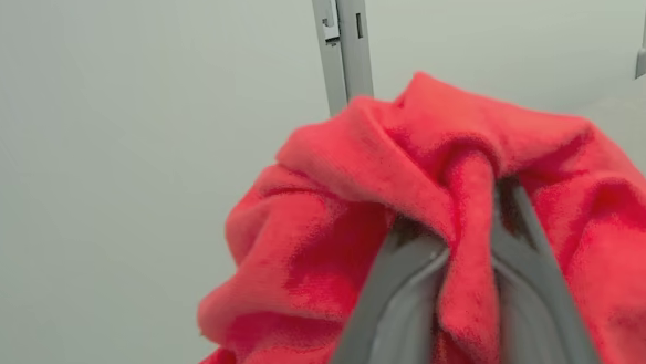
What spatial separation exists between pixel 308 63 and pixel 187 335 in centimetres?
37.5

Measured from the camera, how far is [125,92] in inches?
23.87

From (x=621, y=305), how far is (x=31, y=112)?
0.580 m

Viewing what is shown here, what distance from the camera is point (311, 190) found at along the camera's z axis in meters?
0.103

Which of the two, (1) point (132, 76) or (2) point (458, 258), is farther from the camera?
(1) point (132, 76)

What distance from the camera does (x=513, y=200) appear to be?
88mm

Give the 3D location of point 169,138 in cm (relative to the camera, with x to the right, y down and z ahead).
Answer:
(-16.4, -5.0, 64.9)

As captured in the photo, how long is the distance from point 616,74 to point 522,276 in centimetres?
140.6

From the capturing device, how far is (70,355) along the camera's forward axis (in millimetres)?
661

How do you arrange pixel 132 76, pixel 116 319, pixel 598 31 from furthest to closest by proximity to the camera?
pixel 598 31
pixel 116 319
pixel 132 76

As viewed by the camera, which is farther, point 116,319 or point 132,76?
point 116,319

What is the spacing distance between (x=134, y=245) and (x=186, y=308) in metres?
0.112

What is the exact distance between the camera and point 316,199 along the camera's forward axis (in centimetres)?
10.1

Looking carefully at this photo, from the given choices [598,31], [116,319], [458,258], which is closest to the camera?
[458,258]

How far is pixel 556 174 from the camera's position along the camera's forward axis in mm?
95

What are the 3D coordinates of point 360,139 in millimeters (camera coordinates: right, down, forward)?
(7, -7, 95)

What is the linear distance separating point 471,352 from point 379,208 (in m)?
0.030

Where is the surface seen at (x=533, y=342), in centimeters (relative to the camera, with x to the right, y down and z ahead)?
(2.7, 2.1, 6.7)

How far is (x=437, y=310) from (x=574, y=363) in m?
0.022

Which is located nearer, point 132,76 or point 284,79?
point 132,76

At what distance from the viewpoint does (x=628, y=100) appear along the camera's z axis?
69.8 centimetres

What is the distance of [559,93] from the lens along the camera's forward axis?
3.639 ft

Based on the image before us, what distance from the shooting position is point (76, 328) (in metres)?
0.654
